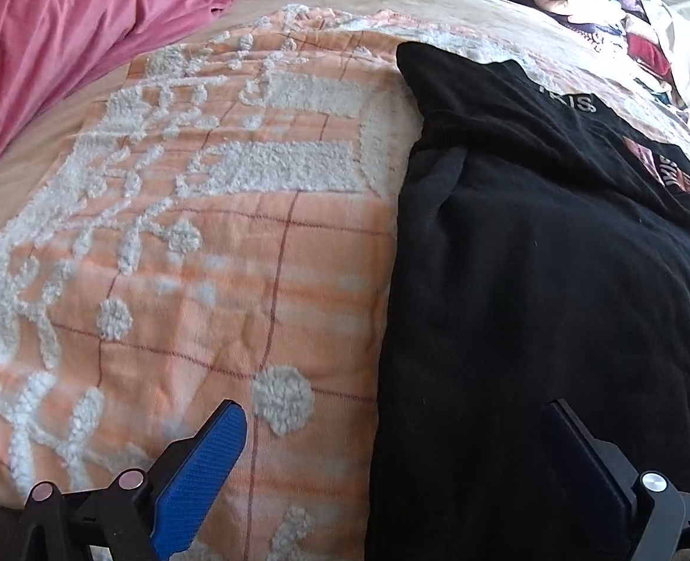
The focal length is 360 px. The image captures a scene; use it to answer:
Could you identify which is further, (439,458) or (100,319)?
(100,319)

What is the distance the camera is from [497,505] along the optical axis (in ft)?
0.335

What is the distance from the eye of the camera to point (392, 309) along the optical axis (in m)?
0.130

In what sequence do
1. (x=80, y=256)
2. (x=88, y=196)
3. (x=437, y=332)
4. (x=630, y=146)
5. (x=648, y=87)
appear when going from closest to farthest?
(x=437, y=332), (x=80, y=256), (x=88, y=196), (x=630, y=146), (x=648, y=87)

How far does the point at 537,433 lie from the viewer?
0.114 m

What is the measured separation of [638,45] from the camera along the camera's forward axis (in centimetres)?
100.3

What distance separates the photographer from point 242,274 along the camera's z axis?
0.150 metres

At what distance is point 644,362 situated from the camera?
129 millimetres

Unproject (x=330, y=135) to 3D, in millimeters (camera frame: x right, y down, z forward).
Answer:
(-12, -99, 235)

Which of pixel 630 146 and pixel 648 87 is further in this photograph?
pixel 648 87

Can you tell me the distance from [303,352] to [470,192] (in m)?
0.114

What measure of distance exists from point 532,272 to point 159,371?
15.7 cm

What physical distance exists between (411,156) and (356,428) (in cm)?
16.7

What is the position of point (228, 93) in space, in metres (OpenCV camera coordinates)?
(-0.102, -0.159, 0.270)

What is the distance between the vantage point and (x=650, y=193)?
21.2cm

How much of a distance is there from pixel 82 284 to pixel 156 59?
0.289 metres

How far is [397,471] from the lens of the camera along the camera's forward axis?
0.348 feet

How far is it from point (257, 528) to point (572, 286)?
6.48 inches

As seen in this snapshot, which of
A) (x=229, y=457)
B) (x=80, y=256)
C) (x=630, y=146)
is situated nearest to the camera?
(x=229, y=457)

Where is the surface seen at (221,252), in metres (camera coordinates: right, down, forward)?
(-0.055, -0.013, 0.156)

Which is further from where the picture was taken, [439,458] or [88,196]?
[88,196]

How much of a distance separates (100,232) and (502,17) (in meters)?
1.181

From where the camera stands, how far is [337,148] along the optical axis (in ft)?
0.740
